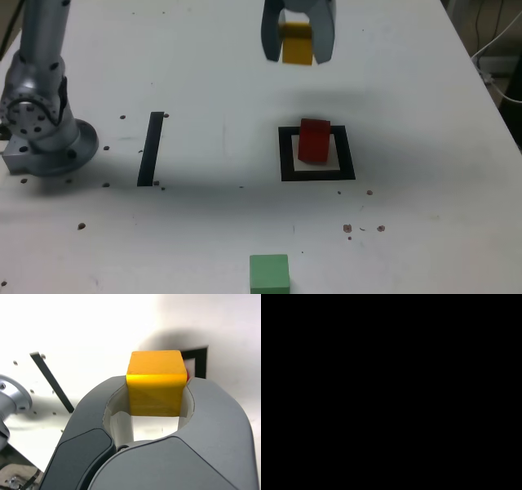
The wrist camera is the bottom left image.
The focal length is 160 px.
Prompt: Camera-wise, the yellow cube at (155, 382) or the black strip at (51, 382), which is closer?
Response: The yellow cube, it seems.

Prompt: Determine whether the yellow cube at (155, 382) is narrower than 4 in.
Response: Yes.

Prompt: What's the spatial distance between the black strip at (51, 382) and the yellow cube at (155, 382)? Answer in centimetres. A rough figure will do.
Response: About 27 cm, straight-line.

